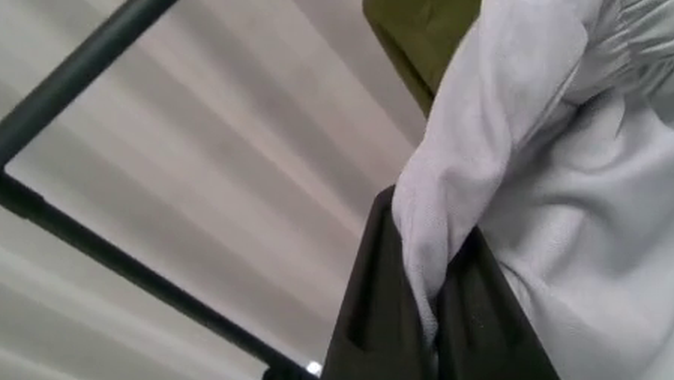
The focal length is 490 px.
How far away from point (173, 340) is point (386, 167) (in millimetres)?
765

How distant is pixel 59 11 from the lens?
3.207 ft

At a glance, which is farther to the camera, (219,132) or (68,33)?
(219,132)

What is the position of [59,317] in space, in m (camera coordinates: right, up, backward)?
(-0.687, -0.319, -1.237)

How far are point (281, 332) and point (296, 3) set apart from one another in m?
0.916

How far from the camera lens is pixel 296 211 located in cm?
132.7

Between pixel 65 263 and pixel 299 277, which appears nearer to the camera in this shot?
pixel 65 263

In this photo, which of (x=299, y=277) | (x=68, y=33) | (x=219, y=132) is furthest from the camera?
(x=299, y=277)

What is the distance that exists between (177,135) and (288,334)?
26.84 inches

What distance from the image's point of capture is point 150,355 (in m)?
1.375

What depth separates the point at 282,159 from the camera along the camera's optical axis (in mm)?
1252

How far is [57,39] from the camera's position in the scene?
3.268 feet

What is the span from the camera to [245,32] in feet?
3.600

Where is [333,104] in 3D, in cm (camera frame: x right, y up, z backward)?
(-0.4, 21.2, -123.3)

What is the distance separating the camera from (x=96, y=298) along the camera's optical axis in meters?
1.243

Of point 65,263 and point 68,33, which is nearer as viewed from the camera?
point 68,33

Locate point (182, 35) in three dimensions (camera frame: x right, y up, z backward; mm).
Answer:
(-322, 325, -1063)

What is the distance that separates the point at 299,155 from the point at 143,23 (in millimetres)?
854

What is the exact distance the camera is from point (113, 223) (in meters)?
1.175

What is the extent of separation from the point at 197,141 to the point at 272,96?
0.672 ft

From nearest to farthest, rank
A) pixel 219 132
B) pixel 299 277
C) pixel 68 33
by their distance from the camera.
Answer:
pixel 68 33 < pixel 219 132 < pixel 299 277

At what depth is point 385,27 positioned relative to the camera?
619mm

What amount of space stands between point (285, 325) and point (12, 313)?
0.682 metres
